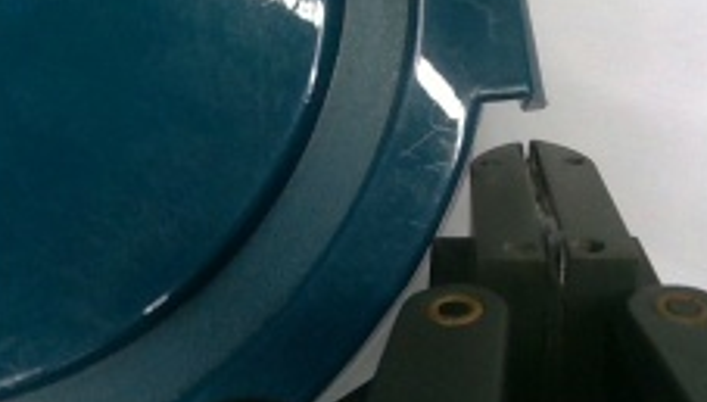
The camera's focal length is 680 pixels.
Taking depth into account, the spot at pixel (683, 213) and the spot at pixel (612, 101) are 0.030 meters apart.
The difference in camera distance, the spot at pixel (612, 101) minus the spot at pixel (540, 266), is 0.067 meters.
Measured point to point, the spot at pixel (540, 338) and the spot at pixel (540, 266) are 0.009 meters apart.
The spot at pixel (540, 338) appears at a camera distance of 0.080 meters.
